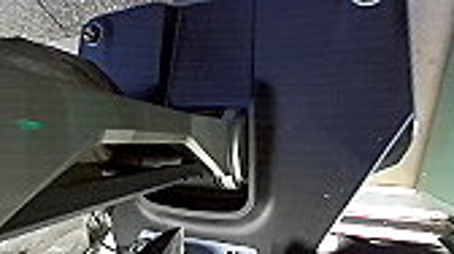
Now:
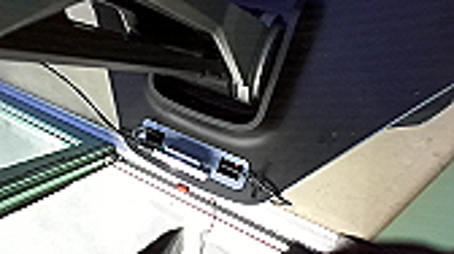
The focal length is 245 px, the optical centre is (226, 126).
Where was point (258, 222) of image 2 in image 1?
out of view
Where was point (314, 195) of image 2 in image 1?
out of view
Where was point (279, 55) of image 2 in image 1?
[255, 145]
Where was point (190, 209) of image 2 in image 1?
out of view
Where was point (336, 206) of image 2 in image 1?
out of view
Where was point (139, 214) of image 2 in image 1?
out of view
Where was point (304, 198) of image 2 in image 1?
out of view
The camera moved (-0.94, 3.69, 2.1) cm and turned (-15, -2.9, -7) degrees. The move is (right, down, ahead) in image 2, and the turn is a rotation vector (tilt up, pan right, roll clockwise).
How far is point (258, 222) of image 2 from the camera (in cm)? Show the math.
Match in image 1: out of view, so can't triangulate
Depth: about 81.3 cm
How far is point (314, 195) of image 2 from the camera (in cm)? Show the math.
Match in image 1: out of view, so can't triangulate
Depth: about 72.2 cm
